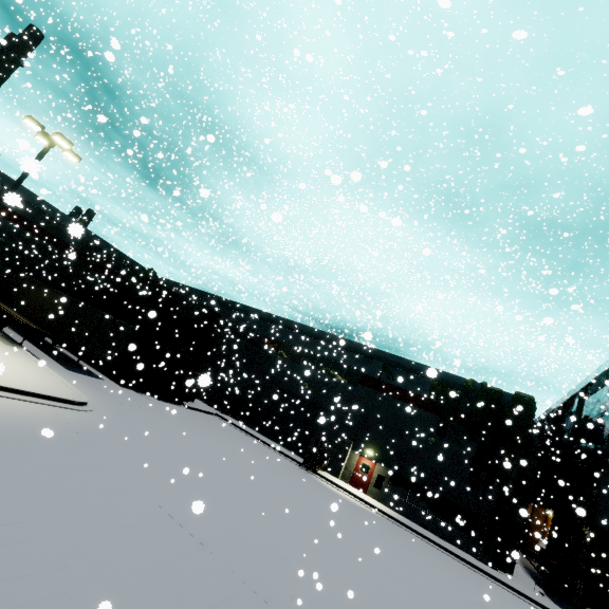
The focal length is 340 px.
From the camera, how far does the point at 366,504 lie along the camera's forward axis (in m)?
23.3

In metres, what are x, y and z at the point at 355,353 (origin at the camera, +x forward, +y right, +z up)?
(30.80, 4.66, -4.51)

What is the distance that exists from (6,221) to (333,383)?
112ft

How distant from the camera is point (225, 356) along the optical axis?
3621 cm

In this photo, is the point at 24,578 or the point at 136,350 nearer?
the point at 24,578

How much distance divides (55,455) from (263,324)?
26.5m

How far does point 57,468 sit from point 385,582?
37.0 feet

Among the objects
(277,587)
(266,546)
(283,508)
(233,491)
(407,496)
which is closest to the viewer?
(277,587)

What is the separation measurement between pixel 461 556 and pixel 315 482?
31.0ft

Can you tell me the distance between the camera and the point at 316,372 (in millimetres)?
31476

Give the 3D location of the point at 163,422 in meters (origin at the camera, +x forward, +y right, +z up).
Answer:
(19.59, -8.10, -6.80)

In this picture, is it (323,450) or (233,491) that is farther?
(323,450)

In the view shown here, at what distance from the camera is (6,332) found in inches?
938

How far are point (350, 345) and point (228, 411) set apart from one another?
13575 mm

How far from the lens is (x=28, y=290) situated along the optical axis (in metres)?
27.4

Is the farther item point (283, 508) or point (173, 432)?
point (173, 432)

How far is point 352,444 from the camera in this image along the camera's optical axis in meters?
27.6

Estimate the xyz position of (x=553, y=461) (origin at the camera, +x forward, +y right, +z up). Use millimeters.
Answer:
(29321, 21426, -13553)

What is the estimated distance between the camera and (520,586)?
65.9ft

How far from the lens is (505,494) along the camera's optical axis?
20.3 m

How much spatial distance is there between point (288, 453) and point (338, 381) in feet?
23.9

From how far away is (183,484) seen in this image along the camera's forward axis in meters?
12.1

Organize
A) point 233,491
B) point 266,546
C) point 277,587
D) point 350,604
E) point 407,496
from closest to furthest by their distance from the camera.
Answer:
point 277,587
point 350,604
point 266,546
point 233,491
point 407,496
